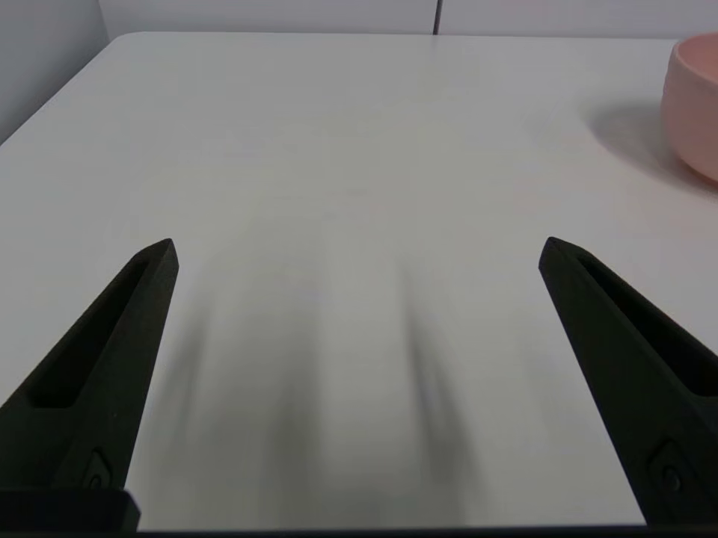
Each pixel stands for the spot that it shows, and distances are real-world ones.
The segment joining pixel (523, 438) and pixel (353, 324) has a length of 8.7 cm.
The distance from the camera to pixel (295, 392) is 20.0 cm.
The z-distance from the camera to pixel (523, 438) is 19.1 cm.
From the lens, pixel (384, 282) is about 25.4 cm away.
Relative to the camera, pixel (13, 143) sits at a depth of 35.0 cm.
From where the picture was taken, pixel (356, 40) is about 55.7 cm away.
Pixel (69, 286) appears at a camera distance of 24.0 cm.
